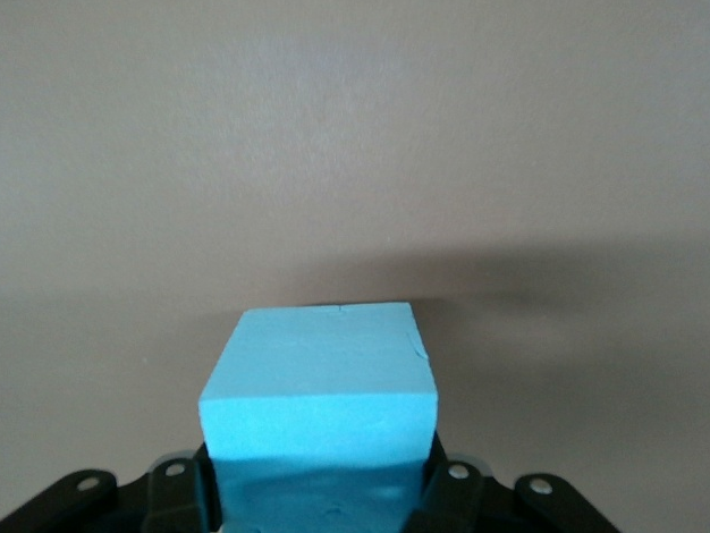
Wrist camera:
| point (628,246) vs point (281,363) nearer | point (281,363) |
| Distance (point (503,132), point (281,363)) | 134 mm |
| distance camera to point (284,214) | 205 mm |
| point (243,91) camera depth | 199 mm |
| camera-to-point (117,162) distance | 211 mm |
| 3D distance between point (243,91) and point (628,246) | 183 mm |
